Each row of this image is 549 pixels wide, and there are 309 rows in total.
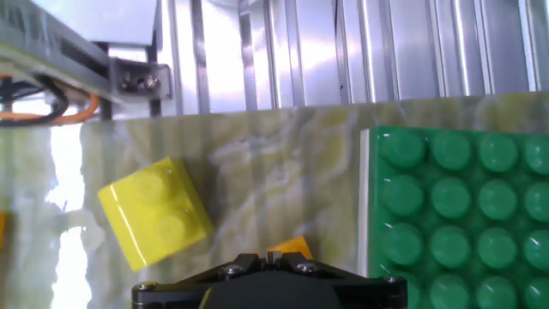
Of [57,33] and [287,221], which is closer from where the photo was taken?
[57,33]

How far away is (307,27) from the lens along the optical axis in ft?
1.074

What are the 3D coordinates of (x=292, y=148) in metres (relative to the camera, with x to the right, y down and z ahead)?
(0.013, -0.002, 0.318)

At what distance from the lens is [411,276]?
0.832ft

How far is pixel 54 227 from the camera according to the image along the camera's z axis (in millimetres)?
309

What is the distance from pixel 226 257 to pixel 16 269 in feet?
0.540

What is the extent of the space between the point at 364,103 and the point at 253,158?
103mm

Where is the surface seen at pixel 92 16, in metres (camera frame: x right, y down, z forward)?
(-0.150, -0.109, 0.317)

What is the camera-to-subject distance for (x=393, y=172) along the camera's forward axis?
0.870ft

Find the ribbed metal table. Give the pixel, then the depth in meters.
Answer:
[343, 51], 0.327 meters

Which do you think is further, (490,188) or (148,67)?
(148,67)

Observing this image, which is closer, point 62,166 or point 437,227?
point 437,227

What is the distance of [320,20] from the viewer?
32.8cm

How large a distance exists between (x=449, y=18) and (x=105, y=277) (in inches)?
13.91

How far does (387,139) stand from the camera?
26.2 cm

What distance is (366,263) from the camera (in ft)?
0.953

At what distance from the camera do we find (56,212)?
31.0cm

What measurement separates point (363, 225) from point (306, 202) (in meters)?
0.048
